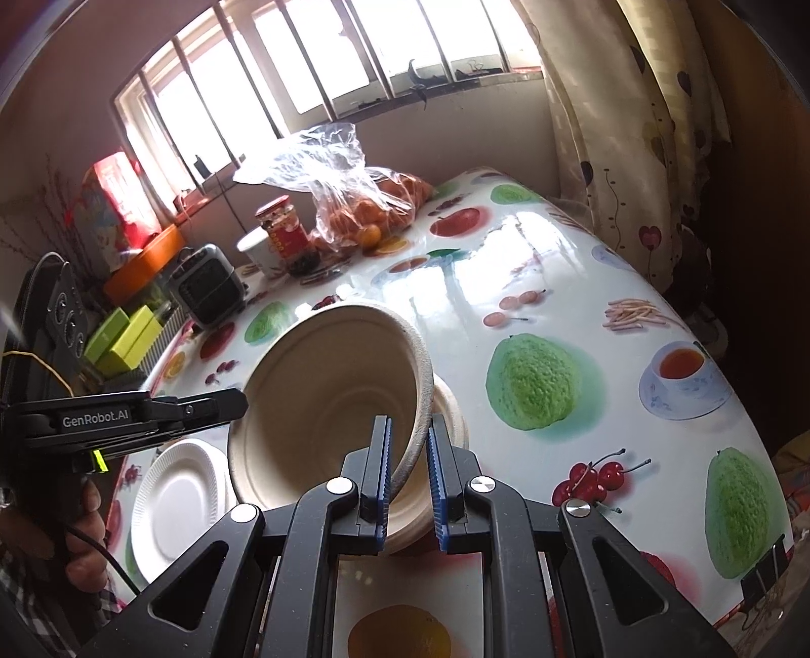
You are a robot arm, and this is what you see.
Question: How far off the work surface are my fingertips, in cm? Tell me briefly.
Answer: The tool tip's height over the work surface is 9.1cm.

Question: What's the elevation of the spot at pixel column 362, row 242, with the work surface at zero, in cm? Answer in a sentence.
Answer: Relative to the work surface, the height of the spot at pixel column 362, row 242 is 2.3cm.

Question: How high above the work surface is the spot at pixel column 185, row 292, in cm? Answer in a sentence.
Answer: Measured up from the work surface, the spot at pixel column 185, row 292 is at 11.8cm.

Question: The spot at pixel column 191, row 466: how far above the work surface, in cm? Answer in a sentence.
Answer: Measured up from the work surface, the spot at pixel column 191, row 466 is at 3.6cm.

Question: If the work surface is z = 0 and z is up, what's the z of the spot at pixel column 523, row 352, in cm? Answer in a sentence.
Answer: The spot at pixel column 523, row 352 is 0.0cm above the work surface.

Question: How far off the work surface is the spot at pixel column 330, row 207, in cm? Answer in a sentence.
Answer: Measured up from the work surface, the spot at pixel column 330, row 207 is at 8.6cm.

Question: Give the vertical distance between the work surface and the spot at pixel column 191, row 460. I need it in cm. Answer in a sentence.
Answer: The spot at pixel column 191, row 460 is 4.0cm above the work surface.

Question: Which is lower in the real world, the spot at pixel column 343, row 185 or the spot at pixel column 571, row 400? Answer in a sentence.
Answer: Of the spot at pixel column 343, row 185 and the spot at pixel column 571, row 400, the spot at pixel column 571, row 400 is lower.

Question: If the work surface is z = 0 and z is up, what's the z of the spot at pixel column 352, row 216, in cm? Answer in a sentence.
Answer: The spot at pixel column 352, row 216 is 6.2cm above the work surface.

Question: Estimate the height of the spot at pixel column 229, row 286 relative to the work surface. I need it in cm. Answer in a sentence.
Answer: Relative to the work surface, the height of the spot at pixel column 229, row 286 is 6.7cm.

